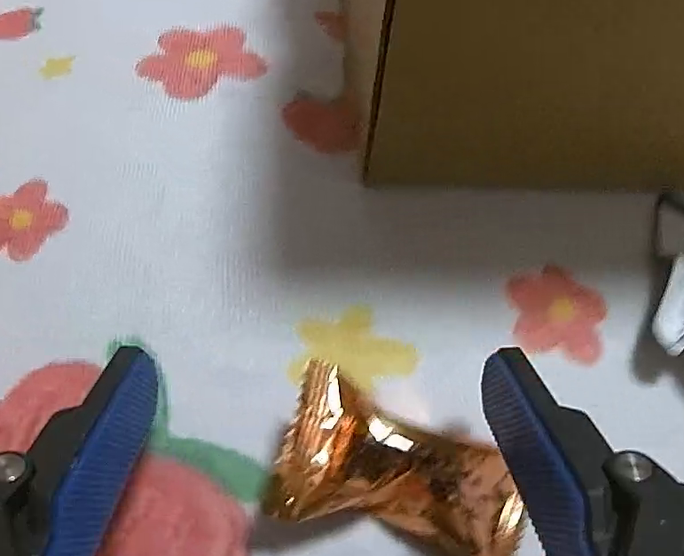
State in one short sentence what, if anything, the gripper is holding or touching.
The gripper does not appear to be holding anything, though a shiny copper-gold wrapped item lies between its fingers.
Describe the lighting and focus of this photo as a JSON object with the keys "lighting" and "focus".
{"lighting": "dim indoor light with soft shadows and bright reflections on the shiny foil", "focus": "slightly soft and grainy, but objects are recognizable"}
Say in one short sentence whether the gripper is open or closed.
The gripper is open, with its two fingers spread wide apart.
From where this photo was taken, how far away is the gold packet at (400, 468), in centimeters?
approx. 11.1 centimetres
